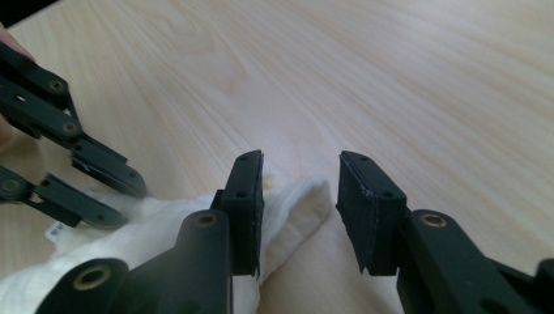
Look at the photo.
real distance point (46,140) to point (163,118): 10 cm
point (163,118) range from camera: 19 cm
depth at point (511,189): 12 cm
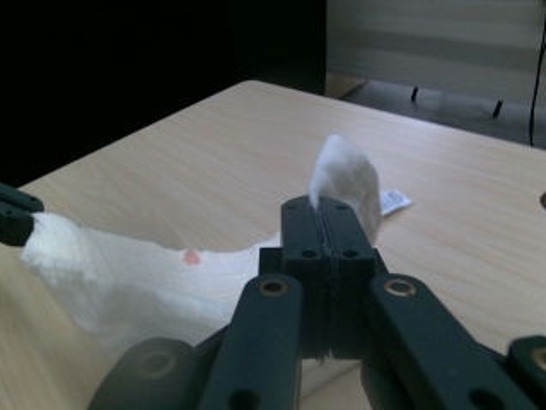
real distance point (238,151) to point (459,139): 28 cm
point (478,284) range from camera: 28 cm
depth at point (46,229): 22 cm
